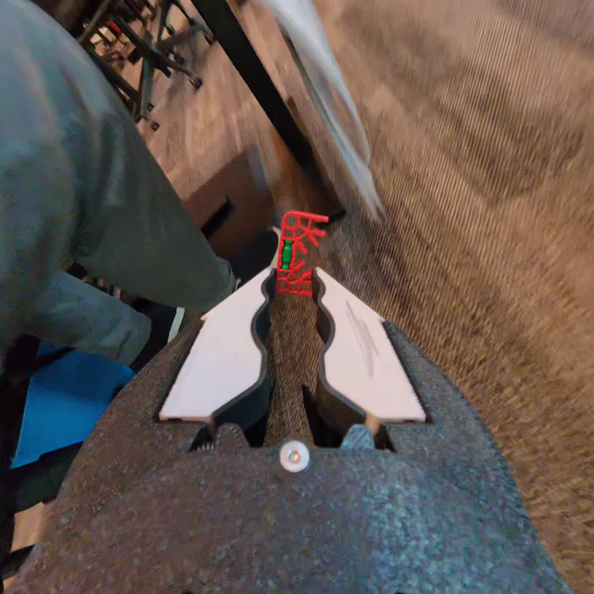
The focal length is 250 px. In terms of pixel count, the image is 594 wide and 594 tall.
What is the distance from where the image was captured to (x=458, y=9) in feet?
1.781

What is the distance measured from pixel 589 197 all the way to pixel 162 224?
631 millimetres

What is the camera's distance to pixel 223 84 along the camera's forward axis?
122.6 centimetres

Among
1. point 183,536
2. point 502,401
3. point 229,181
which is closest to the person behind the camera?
point 183,536

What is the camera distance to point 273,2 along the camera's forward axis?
265 millimetres

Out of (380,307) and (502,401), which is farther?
(380,307)

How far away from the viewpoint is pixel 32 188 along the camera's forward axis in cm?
23.3

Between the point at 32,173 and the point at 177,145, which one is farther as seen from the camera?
the point at 177,145

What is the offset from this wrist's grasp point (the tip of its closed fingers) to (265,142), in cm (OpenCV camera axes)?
(-10.2, -47.7, 64.2)

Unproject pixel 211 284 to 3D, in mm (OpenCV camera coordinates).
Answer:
(-185, -26, 538)

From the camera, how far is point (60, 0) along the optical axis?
1.136 m

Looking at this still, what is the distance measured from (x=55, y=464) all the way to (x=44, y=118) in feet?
2.258

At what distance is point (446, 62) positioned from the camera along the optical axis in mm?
540

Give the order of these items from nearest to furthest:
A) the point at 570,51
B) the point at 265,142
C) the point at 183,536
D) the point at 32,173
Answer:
1. the point at 183,536
2. the point at 32,173
3. the point at 570,51
4. the point at 265,142

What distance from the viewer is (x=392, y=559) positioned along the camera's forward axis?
0.128ft

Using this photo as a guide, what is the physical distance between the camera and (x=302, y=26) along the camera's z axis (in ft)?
0.921

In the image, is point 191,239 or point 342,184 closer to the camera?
point 191,239

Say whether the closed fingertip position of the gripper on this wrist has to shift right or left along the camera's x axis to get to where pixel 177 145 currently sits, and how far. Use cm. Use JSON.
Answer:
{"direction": "left", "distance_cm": 62.0}

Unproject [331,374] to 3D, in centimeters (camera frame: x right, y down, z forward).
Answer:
(1.0, 2.3, 7.4)

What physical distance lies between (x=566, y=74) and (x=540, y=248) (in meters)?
0.338

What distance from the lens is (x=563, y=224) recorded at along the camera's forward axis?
0.362m

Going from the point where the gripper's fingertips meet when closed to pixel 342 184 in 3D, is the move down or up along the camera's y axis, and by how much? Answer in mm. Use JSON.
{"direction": "up", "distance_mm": 254}

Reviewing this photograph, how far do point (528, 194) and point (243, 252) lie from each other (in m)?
0.600

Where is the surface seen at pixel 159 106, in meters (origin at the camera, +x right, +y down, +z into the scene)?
(-0.899, -1.246, 1.634)

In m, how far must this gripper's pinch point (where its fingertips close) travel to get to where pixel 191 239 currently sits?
0.372

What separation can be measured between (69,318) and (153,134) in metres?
1.573

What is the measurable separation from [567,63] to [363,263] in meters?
0.484
